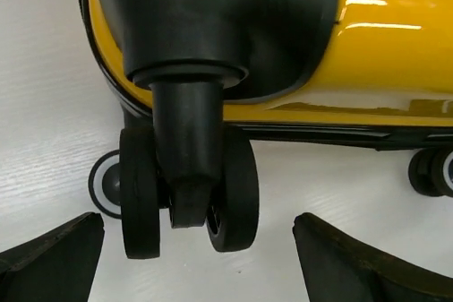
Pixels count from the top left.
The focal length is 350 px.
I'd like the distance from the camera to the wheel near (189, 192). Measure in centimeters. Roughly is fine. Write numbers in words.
Twelve centimetres.
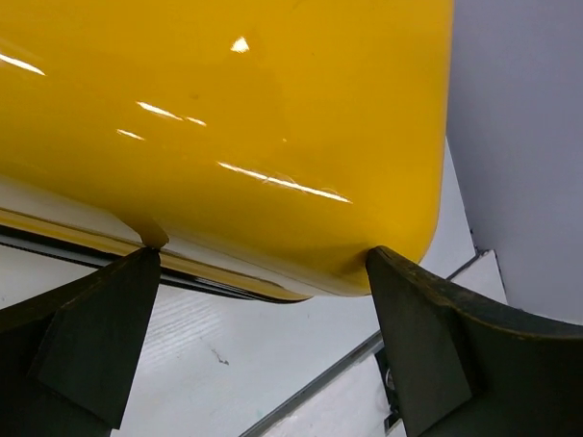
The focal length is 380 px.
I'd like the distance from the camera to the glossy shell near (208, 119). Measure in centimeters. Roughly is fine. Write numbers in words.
Twelve centimetres.
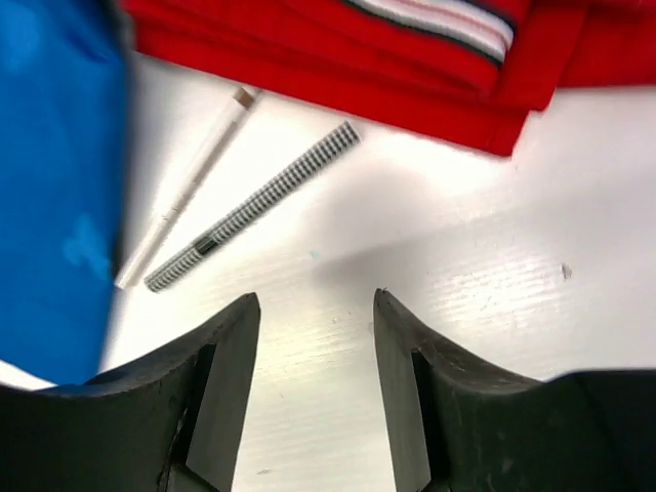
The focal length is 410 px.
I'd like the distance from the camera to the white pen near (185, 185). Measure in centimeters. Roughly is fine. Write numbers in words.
Twenty centimetres.
